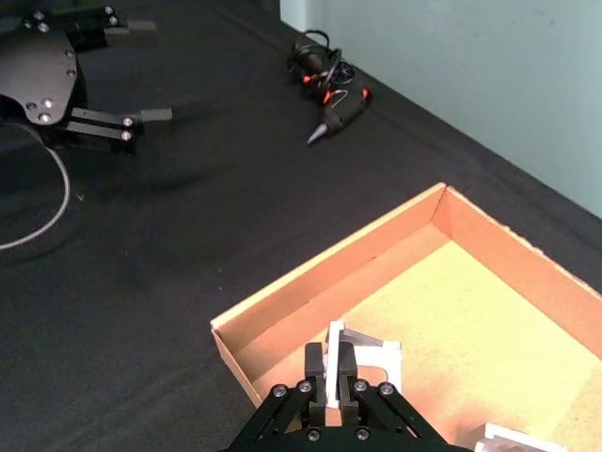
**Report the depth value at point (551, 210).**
0.328 m

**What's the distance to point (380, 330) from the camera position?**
0.244 m

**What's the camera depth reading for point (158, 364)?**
0.223 m

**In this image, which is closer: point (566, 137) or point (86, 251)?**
Point (86, 251)

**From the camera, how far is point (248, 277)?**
0.267 m

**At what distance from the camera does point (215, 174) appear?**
0.336 m

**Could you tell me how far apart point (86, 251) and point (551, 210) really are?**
0.389 m

